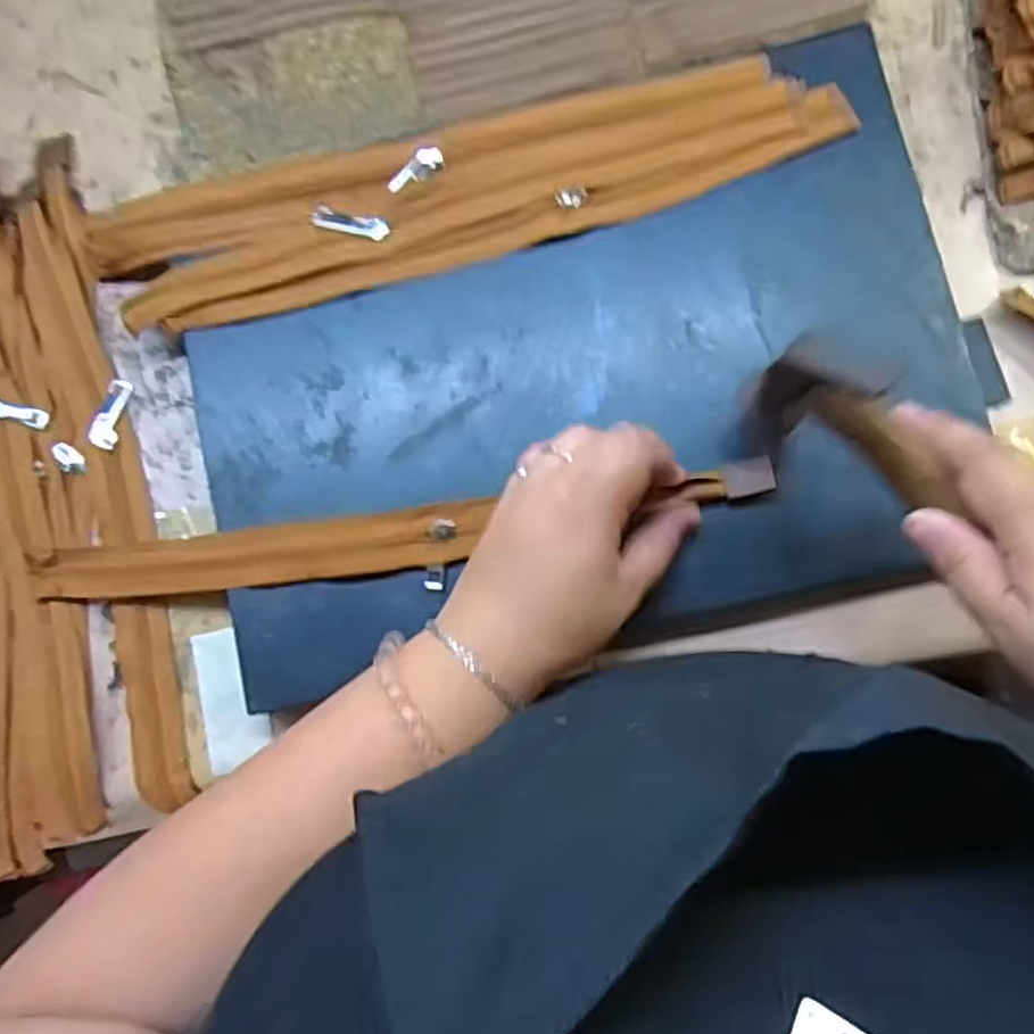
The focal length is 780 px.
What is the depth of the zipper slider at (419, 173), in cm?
42.0
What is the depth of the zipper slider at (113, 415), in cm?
44.3
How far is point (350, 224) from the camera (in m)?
0.43
